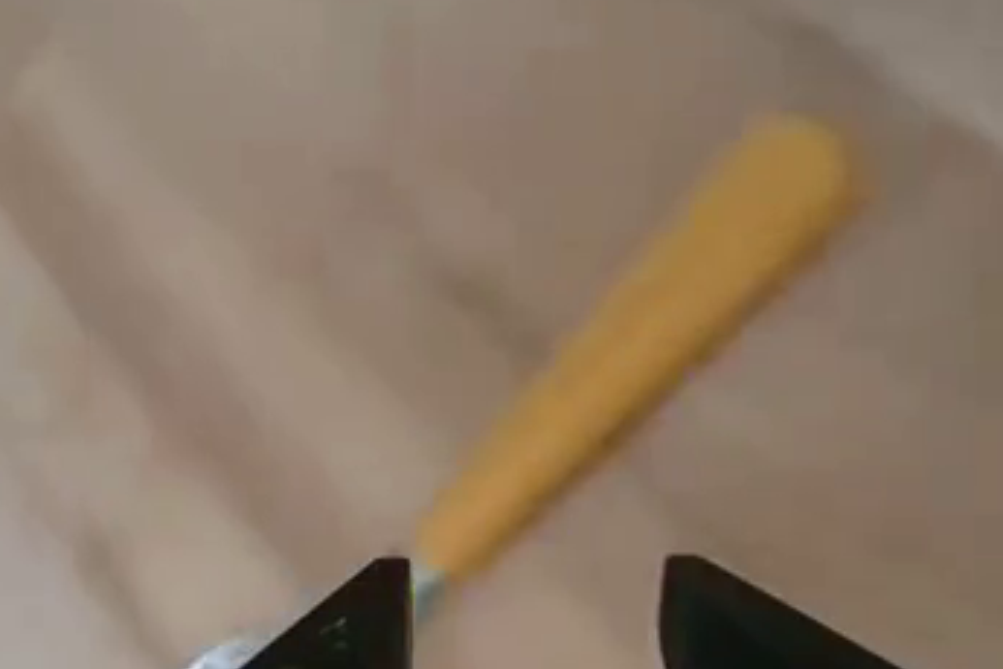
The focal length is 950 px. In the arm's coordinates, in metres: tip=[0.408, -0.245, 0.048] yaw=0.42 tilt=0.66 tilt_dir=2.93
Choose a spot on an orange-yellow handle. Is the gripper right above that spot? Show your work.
Orange-yellow handle: pixel (768, 202)
Spot straight below the gripper: (698, 562)
Gap right in the image: about 0.014 m
Gap up in the image: about 0.055 m
Image right, in the arm's axes = (cos(yaw), sin(yaw)) = (cos(0.42), sin(0.42)) = (0.913, 0.408)
Image up, in the arm's axes = (-sin(yaw), cos(yaw)) = (-0.408, 0.913)
Move = gap right * image right + gap up * image up = 0.014 * (0.913, 0.408) + 0.055 * (-0.408, 0.913) = (-0.010, 0.056) m
Target = tip + move = (0.408, -0.245) + (-0.010, 0.056) = (0.398, -0.189) m
Length of the move = sqrt((-0.010)^2 + 0.056^2) = 0.057 m
Lined up (within 0.02 m)? 0.057 >= 0.02, so no
